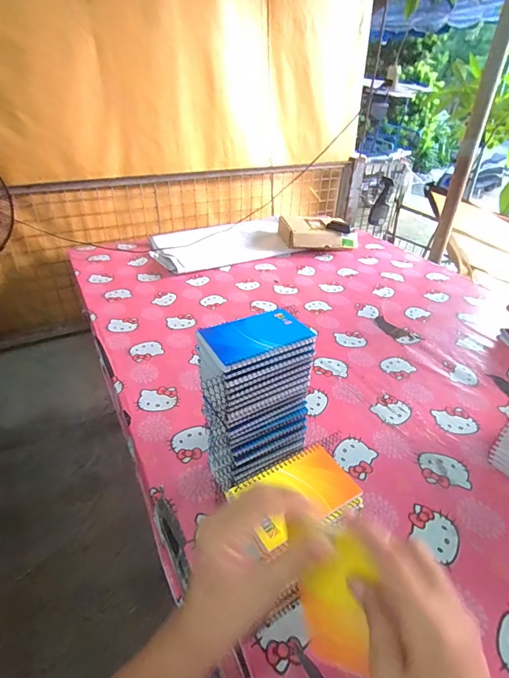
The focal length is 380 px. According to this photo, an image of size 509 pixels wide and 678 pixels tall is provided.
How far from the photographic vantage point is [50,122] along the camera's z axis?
1259 millimetres

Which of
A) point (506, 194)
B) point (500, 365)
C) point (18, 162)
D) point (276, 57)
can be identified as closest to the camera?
point (500, 365)

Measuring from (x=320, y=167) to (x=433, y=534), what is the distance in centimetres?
172.1

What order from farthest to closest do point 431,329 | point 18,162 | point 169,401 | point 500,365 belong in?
1. point 18,162
2. point 431,329
3. point 500,365
4. point 169,401

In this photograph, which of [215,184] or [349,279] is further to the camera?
[215,184]

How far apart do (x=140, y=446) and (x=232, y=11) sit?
5.415 ft

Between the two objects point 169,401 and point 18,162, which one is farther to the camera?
point 18,162

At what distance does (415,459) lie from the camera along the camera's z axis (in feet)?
2.247

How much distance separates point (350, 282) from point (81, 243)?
3.434ft

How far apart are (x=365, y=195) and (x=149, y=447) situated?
1943 millimetres

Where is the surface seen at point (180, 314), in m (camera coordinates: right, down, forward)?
(-0.211, -0.070, 1.089)

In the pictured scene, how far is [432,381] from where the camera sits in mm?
869

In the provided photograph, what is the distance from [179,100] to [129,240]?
56.9 cm

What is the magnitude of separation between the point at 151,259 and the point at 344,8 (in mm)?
1469

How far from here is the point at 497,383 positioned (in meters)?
0.863

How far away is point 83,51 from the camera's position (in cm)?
124.9

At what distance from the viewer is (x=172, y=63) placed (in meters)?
1.403

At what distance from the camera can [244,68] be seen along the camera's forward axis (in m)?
1.570

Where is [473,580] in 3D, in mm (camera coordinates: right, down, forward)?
(299, 330, 518)

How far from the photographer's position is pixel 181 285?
1.231 meters

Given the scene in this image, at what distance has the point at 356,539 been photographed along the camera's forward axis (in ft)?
0.831

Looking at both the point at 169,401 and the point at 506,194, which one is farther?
the point at 506,194

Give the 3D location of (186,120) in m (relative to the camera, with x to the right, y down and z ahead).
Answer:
(-0.270, -0.863, 1.502)
